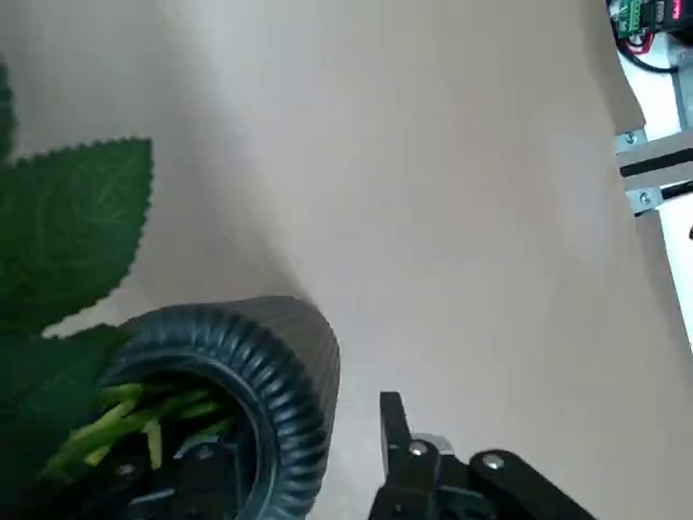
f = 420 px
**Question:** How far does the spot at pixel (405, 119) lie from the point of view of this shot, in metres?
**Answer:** Somewhere near 0.352 metres.

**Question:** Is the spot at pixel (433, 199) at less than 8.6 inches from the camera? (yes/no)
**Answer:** No

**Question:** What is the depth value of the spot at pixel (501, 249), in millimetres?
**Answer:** It's 368 millimetres away.

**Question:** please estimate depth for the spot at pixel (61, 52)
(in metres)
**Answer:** About 0.302 metres.

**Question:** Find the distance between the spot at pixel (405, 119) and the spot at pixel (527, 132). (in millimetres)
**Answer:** Estimated: 115 millimetres.

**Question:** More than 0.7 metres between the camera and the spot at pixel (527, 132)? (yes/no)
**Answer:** No

